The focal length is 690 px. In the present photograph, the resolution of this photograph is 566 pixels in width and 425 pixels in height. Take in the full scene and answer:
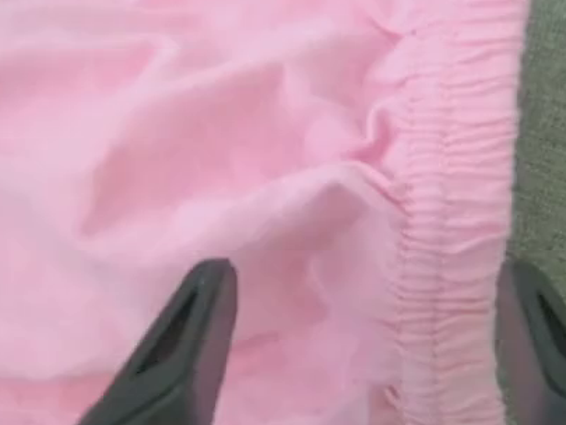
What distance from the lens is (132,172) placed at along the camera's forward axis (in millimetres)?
139

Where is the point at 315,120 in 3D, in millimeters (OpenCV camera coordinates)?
(6, -17, 132)

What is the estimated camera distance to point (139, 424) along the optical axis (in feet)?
0.255

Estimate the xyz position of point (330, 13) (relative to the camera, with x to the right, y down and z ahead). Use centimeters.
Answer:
(1.0, -4.0, 13.9)

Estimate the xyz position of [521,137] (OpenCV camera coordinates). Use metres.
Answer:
(0.054, -0.017, 0.151)

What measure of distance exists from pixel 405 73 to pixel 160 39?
52mm

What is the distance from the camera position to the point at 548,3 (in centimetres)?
15.4

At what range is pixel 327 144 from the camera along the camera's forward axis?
129mm

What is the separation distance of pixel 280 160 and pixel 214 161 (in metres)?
0.013

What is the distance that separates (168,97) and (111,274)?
36 mm

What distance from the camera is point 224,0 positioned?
0.146 meters

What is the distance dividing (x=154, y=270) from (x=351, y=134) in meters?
0.045

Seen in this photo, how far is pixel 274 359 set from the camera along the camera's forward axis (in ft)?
0.438

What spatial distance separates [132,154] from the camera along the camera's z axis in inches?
5.45

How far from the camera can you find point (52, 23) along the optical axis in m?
0.149

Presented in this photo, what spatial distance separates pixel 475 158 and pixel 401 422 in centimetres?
4.9

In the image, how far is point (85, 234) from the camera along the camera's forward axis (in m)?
0.139
